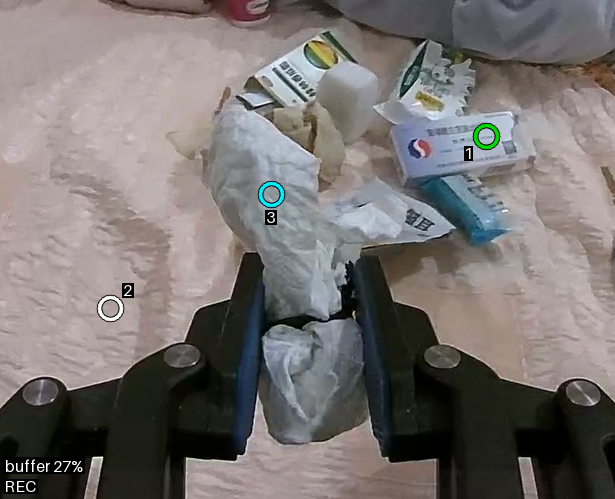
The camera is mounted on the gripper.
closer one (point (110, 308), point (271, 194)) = Point (271, 194)
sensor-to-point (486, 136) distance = 34.4 centimetres
